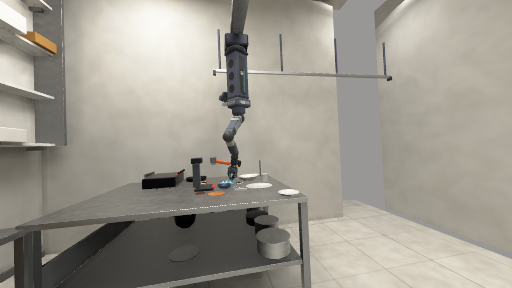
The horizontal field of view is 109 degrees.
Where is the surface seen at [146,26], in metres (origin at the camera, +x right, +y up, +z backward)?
(-1.660, 1.782, -2.795)

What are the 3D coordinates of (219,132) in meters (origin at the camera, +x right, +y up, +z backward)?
(-0.586, 0.185, -2.960)

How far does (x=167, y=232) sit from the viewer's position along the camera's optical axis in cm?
214.3

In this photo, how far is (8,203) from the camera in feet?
6.857

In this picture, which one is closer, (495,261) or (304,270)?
(304,270)

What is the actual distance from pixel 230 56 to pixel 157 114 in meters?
1.659

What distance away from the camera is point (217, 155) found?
2.944m

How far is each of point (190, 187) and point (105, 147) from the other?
1582 mm

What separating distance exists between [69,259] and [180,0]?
11.463 feet

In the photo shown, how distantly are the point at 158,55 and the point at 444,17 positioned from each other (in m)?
4.192

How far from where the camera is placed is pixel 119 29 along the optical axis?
2.723 m

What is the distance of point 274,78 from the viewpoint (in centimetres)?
316.1

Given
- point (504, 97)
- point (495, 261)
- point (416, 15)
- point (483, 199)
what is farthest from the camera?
point (416, 15)

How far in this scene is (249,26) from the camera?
122.12 inches

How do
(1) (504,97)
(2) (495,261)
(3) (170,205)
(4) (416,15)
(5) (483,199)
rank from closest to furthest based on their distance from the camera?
(3) (170,205)
(2) (495,261)
(1) (504,97)
(5) (483,199)
(4) (416,15)

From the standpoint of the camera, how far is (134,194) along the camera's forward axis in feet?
6.128

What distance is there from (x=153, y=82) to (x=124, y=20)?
0.990 m

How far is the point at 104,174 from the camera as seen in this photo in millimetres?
2635

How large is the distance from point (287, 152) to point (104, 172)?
2.773 metres

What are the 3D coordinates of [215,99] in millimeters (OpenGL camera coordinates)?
(-651, 715, -2962)

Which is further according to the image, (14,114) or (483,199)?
(483,199)

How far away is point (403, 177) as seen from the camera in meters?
3.293

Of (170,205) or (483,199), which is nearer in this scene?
(170,205)
